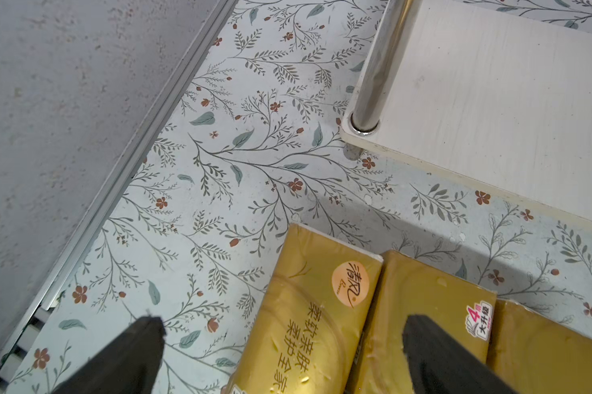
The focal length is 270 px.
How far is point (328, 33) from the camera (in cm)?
38.8
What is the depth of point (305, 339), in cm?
19.6
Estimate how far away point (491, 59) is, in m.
0.277
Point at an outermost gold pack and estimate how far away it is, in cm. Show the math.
Pixel: (289, 379)
Edge pixels: (255, 320), (352, 358)
Apparent size = sqrt((352 - 255)**2 + (358 - 320)**2) = 104 px
Physical size ~ 7.6 cm
Distance from the camera = focal length * physical size / apparent size = 270 * 7.6 / 104 = 19.7 cm
